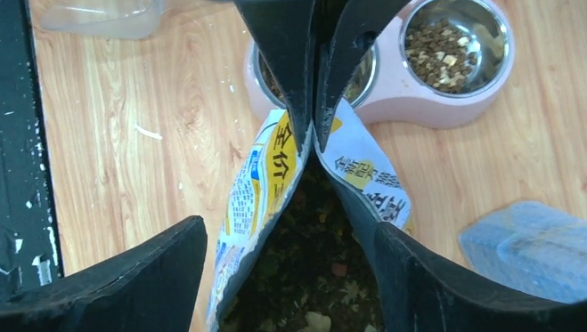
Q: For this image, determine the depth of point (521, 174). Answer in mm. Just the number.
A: 452
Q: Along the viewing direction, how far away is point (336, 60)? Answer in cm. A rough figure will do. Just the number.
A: 13
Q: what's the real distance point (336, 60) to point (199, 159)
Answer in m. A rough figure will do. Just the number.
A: 0.33
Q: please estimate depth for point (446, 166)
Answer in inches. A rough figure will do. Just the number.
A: 18
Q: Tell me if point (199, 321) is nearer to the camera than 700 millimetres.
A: Yes
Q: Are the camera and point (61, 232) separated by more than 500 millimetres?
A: No
